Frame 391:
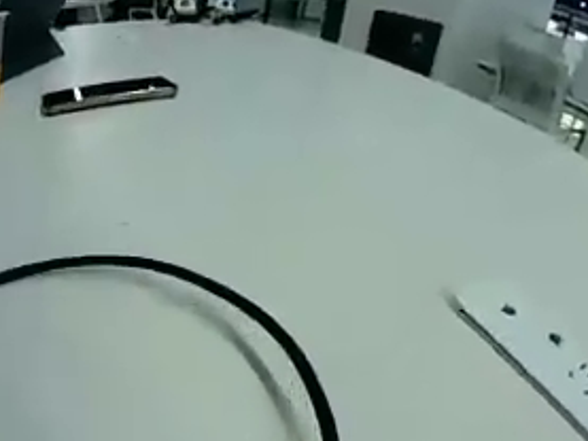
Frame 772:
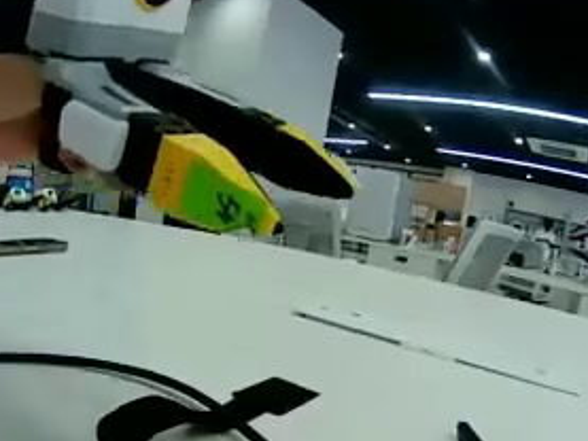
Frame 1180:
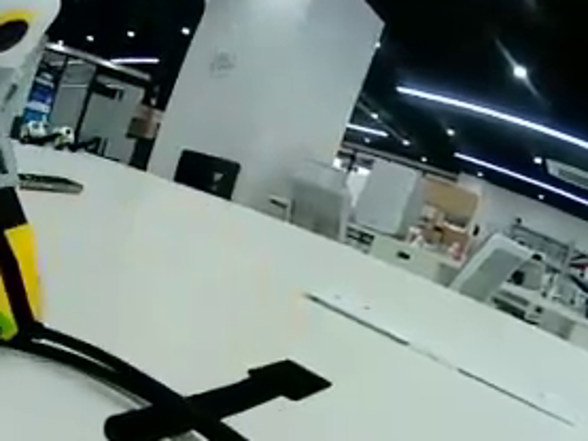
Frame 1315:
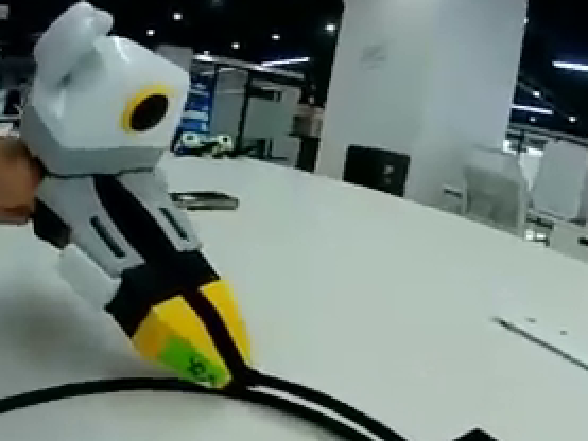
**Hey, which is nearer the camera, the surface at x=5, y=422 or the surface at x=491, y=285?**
The surface at x=5, y=422

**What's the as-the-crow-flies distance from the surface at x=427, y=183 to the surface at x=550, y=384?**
106.1 in

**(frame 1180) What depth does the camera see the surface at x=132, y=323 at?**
9.9 in

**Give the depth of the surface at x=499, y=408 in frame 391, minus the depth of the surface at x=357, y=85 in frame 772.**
-195.8 in

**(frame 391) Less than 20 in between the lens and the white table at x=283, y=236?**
Yes

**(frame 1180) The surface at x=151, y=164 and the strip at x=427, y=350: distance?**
128.6 in

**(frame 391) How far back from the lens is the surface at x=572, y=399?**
7.1 in

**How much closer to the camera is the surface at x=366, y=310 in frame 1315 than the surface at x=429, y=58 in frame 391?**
79.0 in

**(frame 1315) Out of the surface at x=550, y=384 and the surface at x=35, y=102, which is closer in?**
The surface at x=35, y=102

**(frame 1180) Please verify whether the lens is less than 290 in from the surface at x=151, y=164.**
Yes

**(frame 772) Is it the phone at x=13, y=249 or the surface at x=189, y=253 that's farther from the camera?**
The surface at x=189, y=253

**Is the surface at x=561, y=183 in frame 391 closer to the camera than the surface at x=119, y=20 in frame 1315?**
Yes

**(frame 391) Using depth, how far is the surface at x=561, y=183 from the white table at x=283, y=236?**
16.2 in

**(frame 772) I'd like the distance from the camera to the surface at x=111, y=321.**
13.4 in

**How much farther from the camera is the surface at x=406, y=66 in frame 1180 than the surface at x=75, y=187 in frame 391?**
170.9 in

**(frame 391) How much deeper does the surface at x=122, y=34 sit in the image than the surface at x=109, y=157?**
28.6 in

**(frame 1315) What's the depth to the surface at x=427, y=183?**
111.2 in

